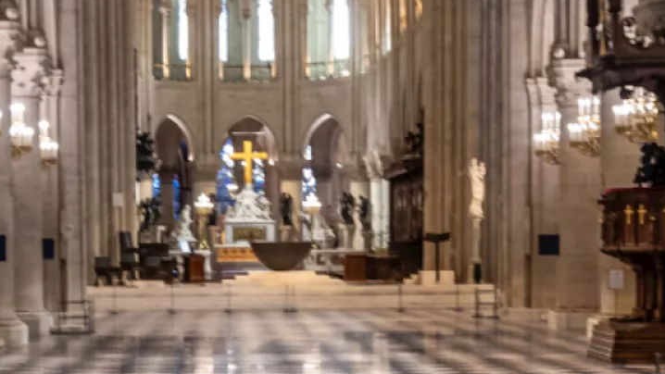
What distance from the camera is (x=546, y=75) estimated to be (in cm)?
3137

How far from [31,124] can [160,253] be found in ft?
65.0

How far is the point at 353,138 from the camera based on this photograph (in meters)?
70.5

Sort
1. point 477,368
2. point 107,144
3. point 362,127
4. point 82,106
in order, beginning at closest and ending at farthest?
1. point 477,368
2. point 82,106
3. point 107,144
4. point 362,127

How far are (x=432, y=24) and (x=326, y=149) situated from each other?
97.2 feet

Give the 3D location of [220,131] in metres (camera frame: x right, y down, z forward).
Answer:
(-4.73, -2.34, 73.35)

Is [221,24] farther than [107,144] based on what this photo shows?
Yes

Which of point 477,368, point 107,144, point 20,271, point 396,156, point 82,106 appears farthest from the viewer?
point 396,156

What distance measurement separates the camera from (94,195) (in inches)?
1596

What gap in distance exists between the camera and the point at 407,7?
2138 inches

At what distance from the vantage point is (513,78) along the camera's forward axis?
3462 centimetres

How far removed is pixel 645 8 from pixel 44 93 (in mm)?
12036

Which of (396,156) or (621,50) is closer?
(621,50)

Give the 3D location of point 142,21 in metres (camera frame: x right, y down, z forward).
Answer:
(-7.65, -6.65, 69.70)

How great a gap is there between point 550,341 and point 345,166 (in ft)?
141

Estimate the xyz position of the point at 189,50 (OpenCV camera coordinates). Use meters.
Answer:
(-6.04, -5.77, 73.15)

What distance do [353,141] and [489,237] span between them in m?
29.7

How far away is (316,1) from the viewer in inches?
2895

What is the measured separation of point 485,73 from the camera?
4159cm

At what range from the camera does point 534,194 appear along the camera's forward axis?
109ft

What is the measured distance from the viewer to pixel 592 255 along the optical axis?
2947 centimetres

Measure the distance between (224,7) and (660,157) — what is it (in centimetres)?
5289

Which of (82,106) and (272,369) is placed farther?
(82,106)
